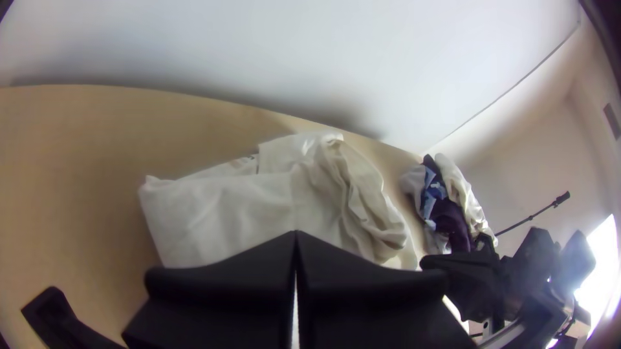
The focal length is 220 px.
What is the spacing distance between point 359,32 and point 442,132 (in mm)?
698

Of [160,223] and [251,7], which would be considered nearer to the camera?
[160,223]

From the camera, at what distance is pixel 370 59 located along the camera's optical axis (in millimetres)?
436

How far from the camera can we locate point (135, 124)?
0.23 meters

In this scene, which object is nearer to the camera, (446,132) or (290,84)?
(290,84)

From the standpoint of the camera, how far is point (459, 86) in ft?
1.80

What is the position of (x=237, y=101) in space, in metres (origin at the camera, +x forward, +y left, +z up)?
(0.480, 0.131, 0.177)

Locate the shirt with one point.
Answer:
[220, 214]

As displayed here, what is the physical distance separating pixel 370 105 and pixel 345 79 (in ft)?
0.48

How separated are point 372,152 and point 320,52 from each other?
25.5 cm

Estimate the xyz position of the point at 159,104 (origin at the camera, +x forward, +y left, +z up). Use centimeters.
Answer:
(26.4, 19.3, 10.7)

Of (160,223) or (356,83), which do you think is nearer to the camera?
(160,223)

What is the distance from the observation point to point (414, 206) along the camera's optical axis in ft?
1.66

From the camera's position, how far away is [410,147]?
0.89 meters

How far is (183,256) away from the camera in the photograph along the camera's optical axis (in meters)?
0.16

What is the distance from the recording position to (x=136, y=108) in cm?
24.0

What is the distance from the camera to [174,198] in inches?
6.55

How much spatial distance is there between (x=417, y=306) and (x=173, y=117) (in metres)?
0.32
